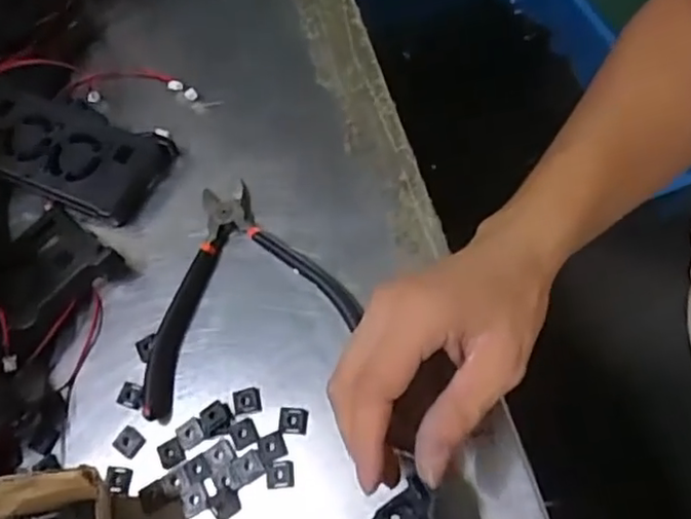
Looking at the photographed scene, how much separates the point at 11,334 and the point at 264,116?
20.9cm

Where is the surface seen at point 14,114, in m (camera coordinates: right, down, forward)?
(-0.233, -0.102, 0.454)

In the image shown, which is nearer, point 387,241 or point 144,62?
point 387,241

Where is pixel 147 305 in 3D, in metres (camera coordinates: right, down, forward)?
(-0.121, 0.028, 0.408)

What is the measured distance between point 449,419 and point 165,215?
0.231 m

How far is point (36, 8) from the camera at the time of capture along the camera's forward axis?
513 mm

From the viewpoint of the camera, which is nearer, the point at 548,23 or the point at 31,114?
the point at 31,114

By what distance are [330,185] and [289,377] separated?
0.123 meters

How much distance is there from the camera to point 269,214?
1.378 feet

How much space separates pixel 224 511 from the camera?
35.1cm

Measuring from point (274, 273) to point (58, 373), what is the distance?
14.1 cm

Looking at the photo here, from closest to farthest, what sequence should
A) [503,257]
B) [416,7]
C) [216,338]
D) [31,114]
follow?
[503,257] < [216,338] < [31,114] < [416,7]

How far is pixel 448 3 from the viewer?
3.847 ft

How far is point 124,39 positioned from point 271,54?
122 mm

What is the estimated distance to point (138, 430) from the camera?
14.76 inches

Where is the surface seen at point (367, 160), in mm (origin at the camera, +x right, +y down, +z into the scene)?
(14, -64, 422)

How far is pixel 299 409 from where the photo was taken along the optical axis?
1.190 feet

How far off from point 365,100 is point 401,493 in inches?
9.67

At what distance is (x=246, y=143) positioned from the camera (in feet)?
1.466

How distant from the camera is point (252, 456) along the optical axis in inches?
14.03

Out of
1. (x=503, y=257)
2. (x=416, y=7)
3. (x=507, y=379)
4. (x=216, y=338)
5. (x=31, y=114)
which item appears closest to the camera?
(x=507, y=379)

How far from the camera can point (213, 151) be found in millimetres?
447

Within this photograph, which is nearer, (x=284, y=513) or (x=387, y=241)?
(x=284, y=513)
